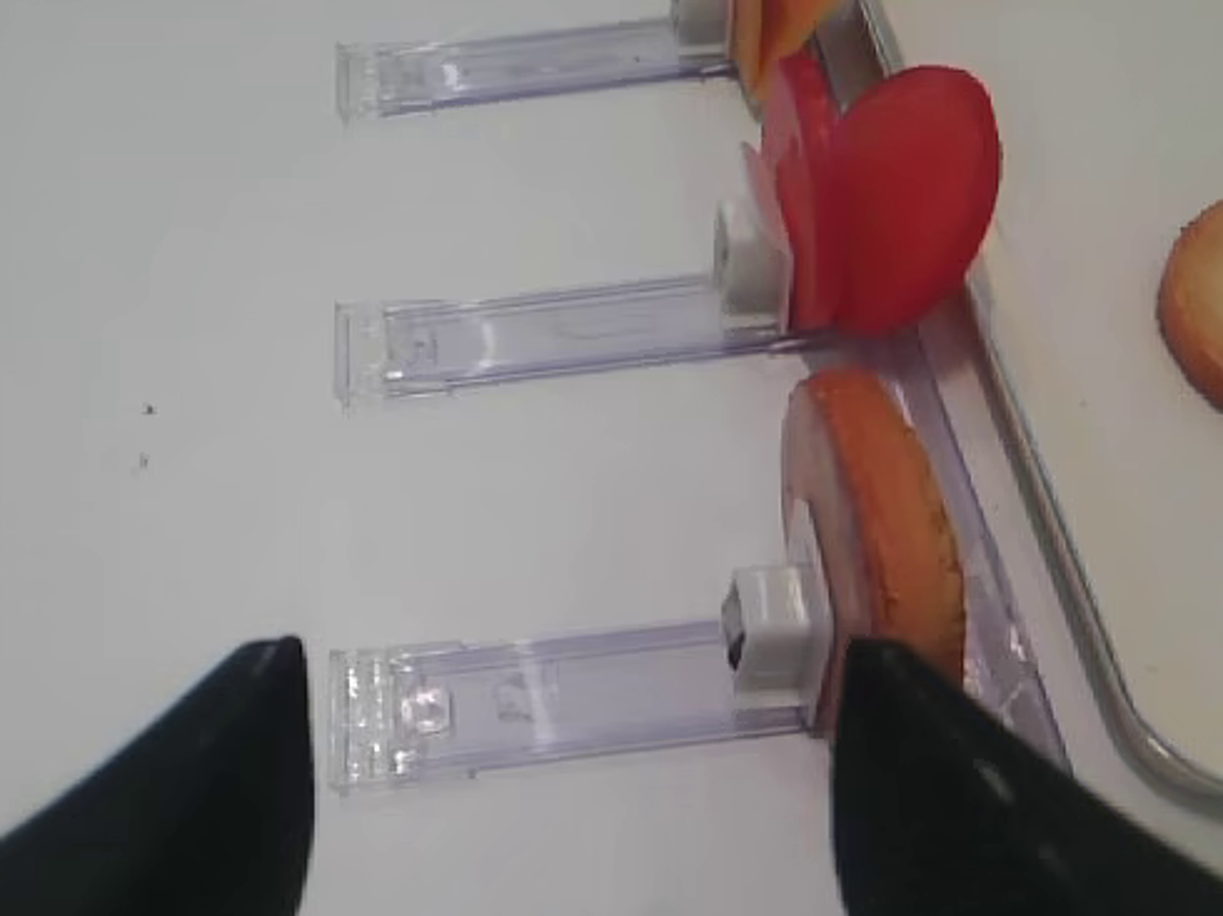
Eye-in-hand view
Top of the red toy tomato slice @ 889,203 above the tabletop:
7.5 cm.
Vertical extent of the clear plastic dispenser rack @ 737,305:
4.3 cm.
